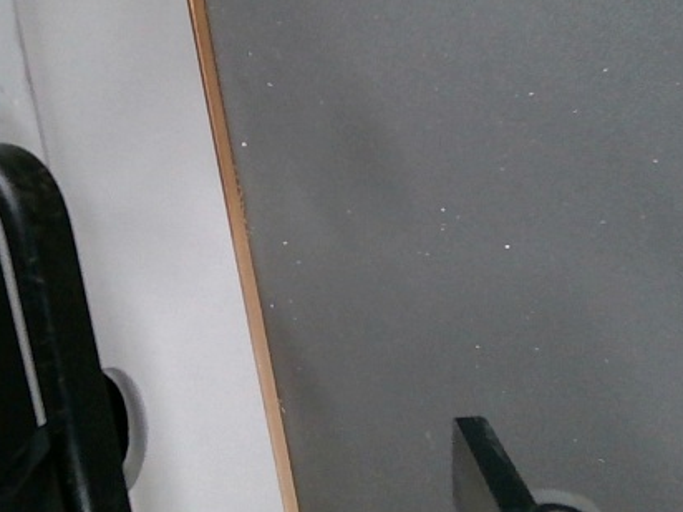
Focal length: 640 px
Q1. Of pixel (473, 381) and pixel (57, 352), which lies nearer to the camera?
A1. pixel (57, 352)

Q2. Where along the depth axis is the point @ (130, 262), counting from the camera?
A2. approximately 8.1 inches

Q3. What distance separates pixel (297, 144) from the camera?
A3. approximately 10.9 inches

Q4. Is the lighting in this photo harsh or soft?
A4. The lighting is soft, with only faint shadows.

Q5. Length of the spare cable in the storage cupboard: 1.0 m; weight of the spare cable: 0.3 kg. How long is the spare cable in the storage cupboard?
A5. The spare cable is 1.0 m long.

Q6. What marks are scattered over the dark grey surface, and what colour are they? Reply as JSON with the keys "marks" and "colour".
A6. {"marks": "small specks", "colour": "white"}

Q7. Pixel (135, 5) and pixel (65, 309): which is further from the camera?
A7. pixel (135, 5)

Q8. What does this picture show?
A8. A dark grey flat surface with a thin brown edge lies beside a pale surface, with black gripper parts at the left and bottom of the view.

